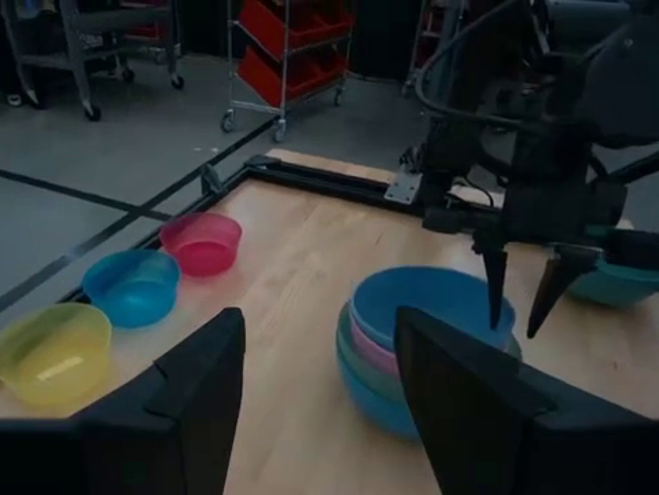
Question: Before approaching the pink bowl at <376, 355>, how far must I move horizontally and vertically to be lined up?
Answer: About 7.2 cm right and 15.8 cm down.

